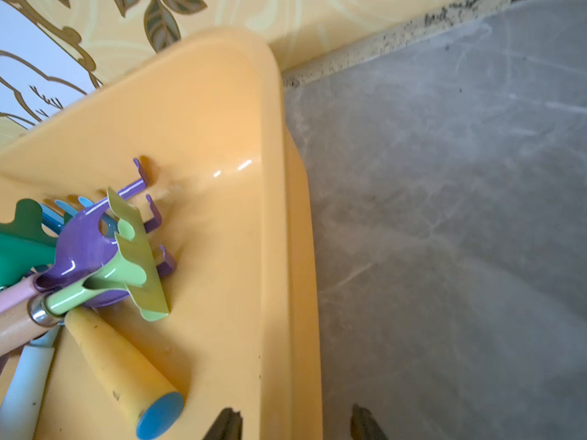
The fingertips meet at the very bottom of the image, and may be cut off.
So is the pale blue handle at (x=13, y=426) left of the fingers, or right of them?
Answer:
left
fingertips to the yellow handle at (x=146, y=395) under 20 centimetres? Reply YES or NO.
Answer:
YES
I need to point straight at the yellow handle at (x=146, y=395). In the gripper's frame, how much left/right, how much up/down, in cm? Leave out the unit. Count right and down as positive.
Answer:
-6.9, 3.2
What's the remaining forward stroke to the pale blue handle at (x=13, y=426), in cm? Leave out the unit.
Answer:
6.0
